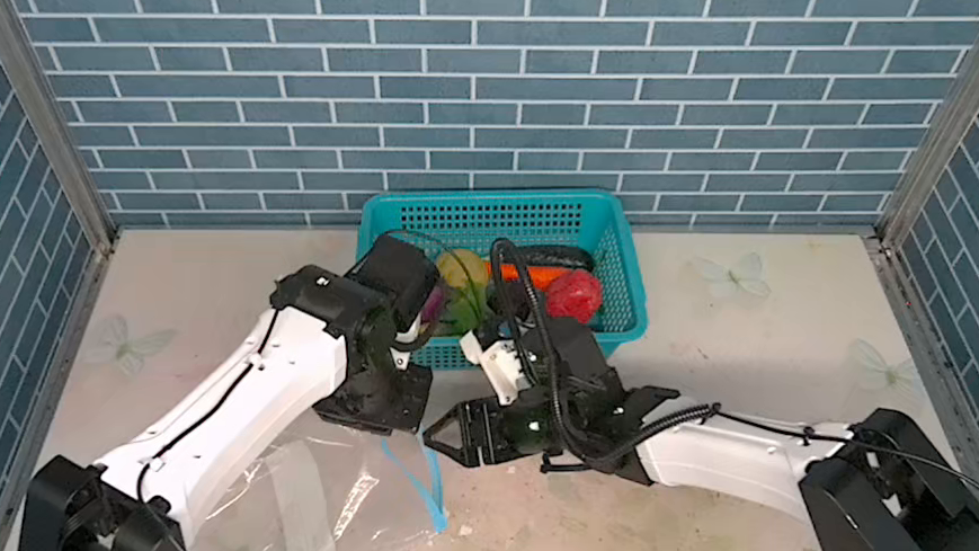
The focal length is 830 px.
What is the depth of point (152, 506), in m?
0.46
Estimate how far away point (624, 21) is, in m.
1.01
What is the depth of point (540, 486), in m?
0.97
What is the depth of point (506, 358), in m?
0.86
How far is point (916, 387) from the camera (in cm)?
106.6
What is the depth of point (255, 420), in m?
0.53
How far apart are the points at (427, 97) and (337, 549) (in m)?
0.57
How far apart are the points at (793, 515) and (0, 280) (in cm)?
92.1
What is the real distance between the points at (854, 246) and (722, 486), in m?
0.76
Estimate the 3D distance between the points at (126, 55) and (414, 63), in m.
0.36
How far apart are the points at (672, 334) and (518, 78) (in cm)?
39.6
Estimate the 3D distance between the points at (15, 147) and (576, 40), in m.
0.72
